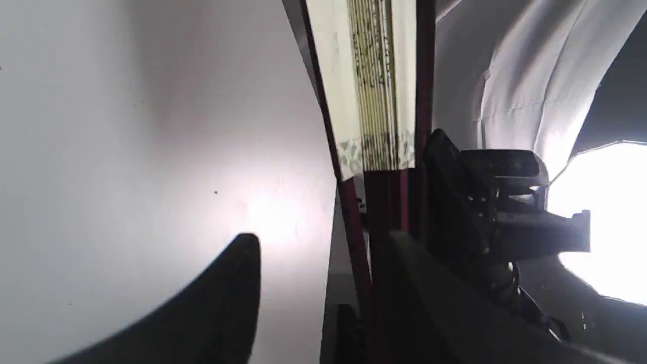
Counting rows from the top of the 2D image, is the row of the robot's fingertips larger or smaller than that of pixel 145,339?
smaller
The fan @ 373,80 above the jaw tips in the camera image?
yes
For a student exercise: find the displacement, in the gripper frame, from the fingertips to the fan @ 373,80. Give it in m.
right: 0.027 / up: 0.027 / forward: 0.123
